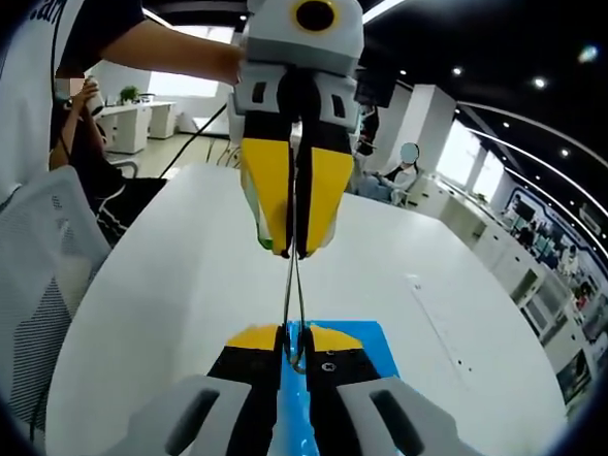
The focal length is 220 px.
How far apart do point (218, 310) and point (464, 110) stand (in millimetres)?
5483

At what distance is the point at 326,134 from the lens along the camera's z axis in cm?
10.5

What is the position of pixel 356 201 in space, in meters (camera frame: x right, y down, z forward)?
(0.190, -0.095, 0.771)

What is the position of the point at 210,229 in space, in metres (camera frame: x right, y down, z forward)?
(-0.178, 0.003, 0.390)

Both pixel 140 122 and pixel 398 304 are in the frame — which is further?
pixel 140 122

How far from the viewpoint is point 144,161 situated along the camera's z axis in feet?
7.448

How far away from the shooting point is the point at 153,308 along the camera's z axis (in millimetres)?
215

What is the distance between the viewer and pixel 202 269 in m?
0.304

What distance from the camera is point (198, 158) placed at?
2.777 meters

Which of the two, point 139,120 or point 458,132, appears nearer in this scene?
point 139,120

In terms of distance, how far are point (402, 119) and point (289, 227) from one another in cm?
494.6

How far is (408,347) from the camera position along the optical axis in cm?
28.4

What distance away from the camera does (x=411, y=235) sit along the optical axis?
67.0cm

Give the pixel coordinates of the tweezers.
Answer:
(295, 275)

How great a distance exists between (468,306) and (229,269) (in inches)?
22.04

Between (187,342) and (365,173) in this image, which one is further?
(365,173)

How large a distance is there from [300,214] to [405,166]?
2.605 meters

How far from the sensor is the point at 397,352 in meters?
0.272
